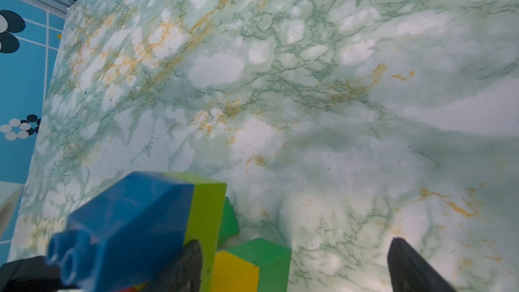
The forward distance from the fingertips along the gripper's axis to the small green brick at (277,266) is 0.033 m.
